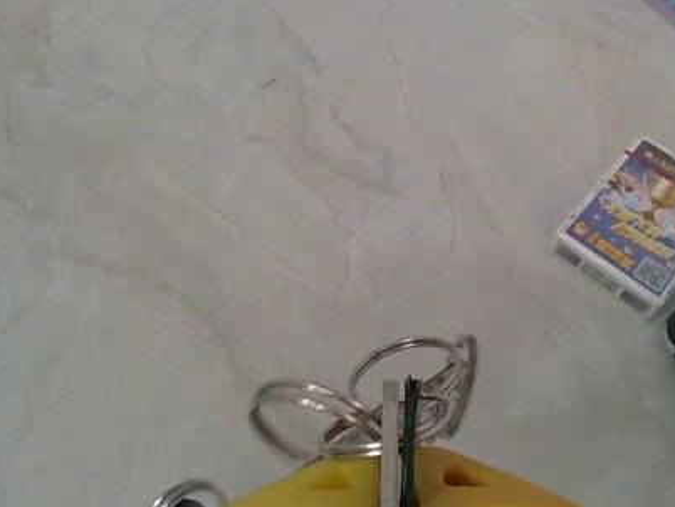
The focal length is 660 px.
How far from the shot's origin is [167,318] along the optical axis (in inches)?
12.10

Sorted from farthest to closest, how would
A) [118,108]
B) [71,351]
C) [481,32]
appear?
1. [481,32]
2. [118,108]
3. [71,351]

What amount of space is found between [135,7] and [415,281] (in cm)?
25.2

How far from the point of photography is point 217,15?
1.354 feet

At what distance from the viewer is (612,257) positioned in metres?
0.30

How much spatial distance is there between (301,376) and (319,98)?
0.17 m

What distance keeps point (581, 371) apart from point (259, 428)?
0.15 metres

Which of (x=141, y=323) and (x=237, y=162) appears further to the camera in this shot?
(x=237, y=162)

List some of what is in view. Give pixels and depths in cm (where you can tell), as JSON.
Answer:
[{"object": "keyring", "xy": [343, 450]}, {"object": "printed card box", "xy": [645, 224], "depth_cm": 31.4}]

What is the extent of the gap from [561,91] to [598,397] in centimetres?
19.0

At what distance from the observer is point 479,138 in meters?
0.36

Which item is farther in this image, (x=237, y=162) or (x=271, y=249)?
(x=237, y=162)

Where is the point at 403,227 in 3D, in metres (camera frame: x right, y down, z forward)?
(0.034, -0.013, 0.334)

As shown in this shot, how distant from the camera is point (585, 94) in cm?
38.4

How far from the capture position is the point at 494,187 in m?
0.35

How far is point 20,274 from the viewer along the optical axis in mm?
318

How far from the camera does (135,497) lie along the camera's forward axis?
26.7 cm

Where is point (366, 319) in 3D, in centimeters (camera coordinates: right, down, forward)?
(1.4, 3.1, 30.7)
